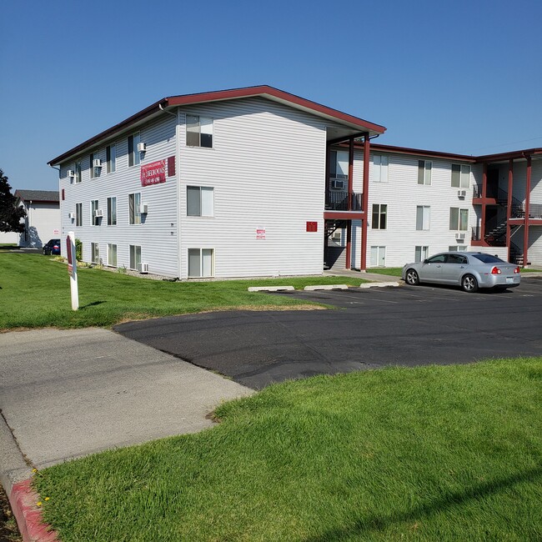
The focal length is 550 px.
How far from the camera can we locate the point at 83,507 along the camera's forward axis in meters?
3.73

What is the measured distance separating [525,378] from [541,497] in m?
3.14

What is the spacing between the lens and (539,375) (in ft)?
22.0

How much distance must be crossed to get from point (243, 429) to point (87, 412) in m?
1.94

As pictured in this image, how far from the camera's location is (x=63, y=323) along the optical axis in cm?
1091

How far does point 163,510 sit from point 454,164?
3623 cm

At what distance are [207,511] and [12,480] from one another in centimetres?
172

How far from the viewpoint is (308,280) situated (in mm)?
23141

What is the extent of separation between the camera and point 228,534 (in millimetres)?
3365

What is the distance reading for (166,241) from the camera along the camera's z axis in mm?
23859

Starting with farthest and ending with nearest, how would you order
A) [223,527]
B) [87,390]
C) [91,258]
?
[91,258] > [87,390] > [223,527]

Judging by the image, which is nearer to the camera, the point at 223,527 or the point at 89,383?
the point at 223,527

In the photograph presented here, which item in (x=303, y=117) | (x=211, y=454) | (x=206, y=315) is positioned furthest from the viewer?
(x=303, y=117)

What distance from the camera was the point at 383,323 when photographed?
11.9 metres

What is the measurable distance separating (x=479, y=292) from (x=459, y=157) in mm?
17518

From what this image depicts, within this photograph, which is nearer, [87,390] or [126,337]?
[87,390]

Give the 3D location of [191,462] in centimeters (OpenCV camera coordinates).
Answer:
(-62, 149, 432)

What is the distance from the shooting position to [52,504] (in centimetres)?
377

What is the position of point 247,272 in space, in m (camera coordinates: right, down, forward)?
(-1.05, 0.06, 24.45)

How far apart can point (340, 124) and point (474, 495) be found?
24.9 meters

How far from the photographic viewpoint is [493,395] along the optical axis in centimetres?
584

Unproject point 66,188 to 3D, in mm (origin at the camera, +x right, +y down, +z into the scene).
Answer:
(-14379, -5828, 38969)

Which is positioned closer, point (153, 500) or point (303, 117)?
point (153, 500)
